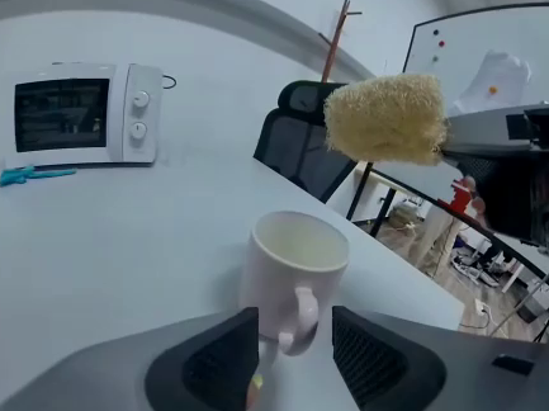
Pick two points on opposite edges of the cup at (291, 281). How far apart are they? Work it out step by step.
True span ~ 7.1 cm
Opposite edges: (245, 262), (332, 298)
Span in pixels = sqrt((332 - 245)**2 + (298 - 262)**2) = 94 px
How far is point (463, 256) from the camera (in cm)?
228.1
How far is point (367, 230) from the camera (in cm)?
222.6
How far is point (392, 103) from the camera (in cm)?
10.7
